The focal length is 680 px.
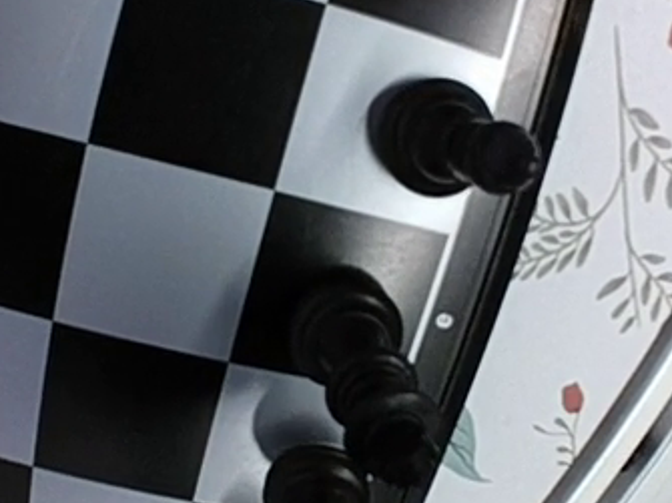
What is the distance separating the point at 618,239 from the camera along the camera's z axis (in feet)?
0.473

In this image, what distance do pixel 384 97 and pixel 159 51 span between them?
0.037 meters

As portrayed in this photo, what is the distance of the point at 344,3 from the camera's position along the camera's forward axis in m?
0.104

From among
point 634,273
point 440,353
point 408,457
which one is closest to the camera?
point 408,457

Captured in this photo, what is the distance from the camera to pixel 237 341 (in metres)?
0.117

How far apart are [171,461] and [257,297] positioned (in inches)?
1.45

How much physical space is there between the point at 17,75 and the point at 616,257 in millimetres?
127

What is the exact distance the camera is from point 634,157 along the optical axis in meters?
0.139

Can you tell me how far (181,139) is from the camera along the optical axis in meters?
0.106

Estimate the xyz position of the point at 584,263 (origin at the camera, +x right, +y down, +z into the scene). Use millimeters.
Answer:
(55, 3, 144)

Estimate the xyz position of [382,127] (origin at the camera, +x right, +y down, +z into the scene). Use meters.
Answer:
(0.008, -0.020, 0.111)

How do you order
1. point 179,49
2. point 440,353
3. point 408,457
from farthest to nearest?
point 440,353 → point 179,49 → point 408,457

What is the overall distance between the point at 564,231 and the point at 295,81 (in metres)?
0.069

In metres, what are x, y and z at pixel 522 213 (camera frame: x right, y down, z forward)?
(0.034, -0.007, 0.120)

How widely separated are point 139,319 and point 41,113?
0.126 feet

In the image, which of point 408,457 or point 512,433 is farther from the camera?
point 512,433

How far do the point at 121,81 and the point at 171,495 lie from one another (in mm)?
78

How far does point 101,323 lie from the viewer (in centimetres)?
11.3

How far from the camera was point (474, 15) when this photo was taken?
0.355ft

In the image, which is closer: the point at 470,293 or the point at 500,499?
the point at 470,293

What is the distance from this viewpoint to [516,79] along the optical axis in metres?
0.113

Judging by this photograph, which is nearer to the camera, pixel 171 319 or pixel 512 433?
pixel 171 319

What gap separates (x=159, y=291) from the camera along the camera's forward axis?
0.113m
